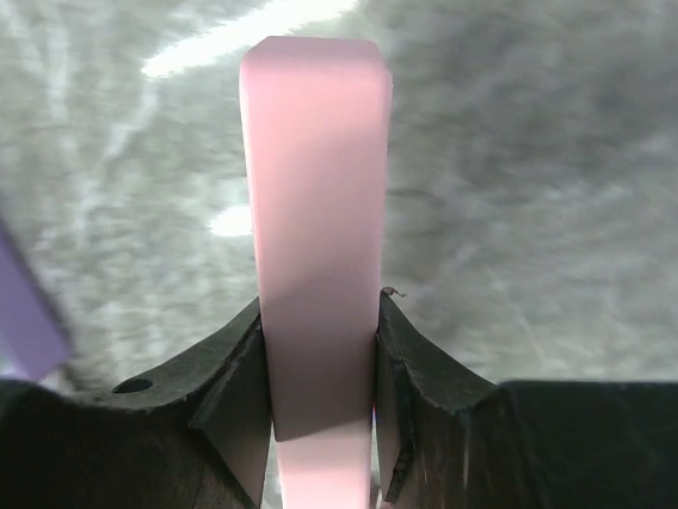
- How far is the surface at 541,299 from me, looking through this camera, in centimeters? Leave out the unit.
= 19.6
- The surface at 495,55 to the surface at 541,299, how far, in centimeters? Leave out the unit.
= 10.0
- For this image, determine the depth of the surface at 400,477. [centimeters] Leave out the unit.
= 7.9
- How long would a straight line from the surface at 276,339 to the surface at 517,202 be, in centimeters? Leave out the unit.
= 11.4
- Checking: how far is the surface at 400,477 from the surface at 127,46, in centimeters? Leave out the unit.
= 18.9
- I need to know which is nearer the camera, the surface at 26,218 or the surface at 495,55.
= surface at 495,55
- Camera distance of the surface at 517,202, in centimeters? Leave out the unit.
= 17.8
